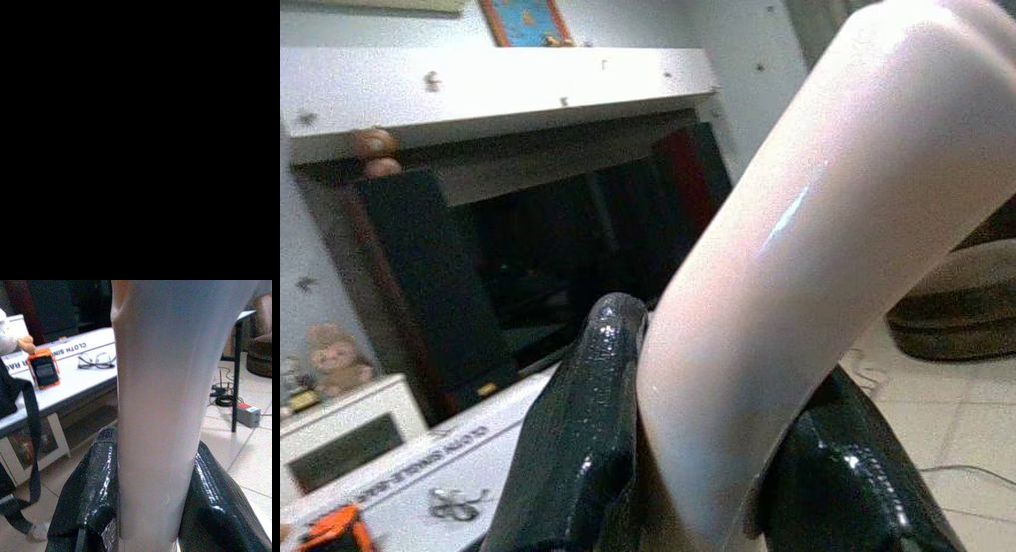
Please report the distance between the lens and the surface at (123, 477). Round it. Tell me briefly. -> The z-distance from the camera to the surface at (123, 477) is 6 cm.
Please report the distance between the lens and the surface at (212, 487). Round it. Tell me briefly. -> The z-distance from the camera to the surface at (212, 487) is 6 cm.
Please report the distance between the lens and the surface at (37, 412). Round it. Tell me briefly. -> The z-distance from the camera to the surface at (37, 412) is 43 cm.
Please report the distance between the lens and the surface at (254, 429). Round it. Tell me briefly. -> The z-distance from the camera to the surface at (254, 429) is 132 cm.
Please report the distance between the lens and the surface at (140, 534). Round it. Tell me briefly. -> The z-distance from the camera to the surface at (140, 534) is 7 cm.
